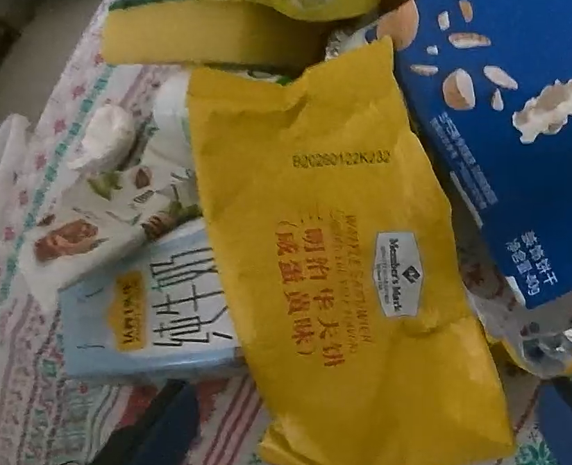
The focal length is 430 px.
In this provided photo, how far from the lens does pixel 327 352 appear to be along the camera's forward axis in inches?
4.08

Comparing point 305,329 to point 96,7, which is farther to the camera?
point 96,7

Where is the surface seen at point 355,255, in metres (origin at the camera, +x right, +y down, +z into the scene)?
(0.017, 0.006, 0.103)

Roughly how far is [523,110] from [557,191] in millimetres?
22

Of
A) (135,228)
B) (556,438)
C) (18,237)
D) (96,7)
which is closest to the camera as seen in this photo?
(556,438)

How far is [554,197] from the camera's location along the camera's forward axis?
3.59 inches

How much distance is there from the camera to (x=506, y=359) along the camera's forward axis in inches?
4.53

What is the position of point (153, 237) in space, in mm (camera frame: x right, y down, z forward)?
(-46, 1, 142)

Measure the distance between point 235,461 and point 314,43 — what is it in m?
0.159

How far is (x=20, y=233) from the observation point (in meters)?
0.260

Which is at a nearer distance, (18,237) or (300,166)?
(300,166)

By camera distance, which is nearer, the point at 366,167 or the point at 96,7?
the point at 366,167

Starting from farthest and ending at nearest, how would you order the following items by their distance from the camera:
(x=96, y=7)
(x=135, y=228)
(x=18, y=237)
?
(x=96, y=7), (x=18, y=237), (x=135, y=228)

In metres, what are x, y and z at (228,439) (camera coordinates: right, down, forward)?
(-0.025, 0.078, 0.150)

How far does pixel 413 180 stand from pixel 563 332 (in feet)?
0.216

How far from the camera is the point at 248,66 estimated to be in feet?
0.485

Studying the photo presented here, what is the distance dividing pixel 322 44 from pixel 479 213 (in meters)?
0.088

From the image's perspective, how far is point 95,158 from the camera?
208 mm

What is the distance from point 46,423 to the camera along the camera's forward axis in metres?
0.203

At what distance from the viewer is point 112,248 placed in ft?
0.431

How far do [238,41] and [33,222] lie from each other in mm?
199

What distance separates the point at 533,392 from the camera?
0.109 metres

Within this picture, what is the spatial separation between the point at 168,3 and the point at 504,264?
0.151 meters
